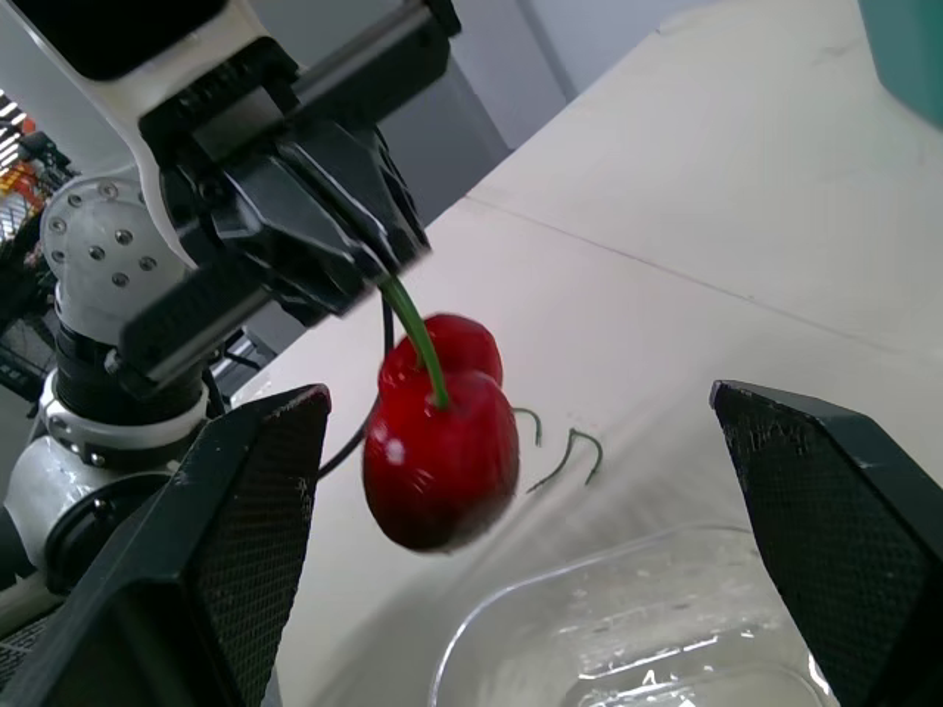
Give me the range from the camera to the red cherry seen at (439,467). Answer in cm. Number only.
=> 9.6
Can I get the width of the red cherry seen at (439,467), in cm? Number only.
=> 2.8
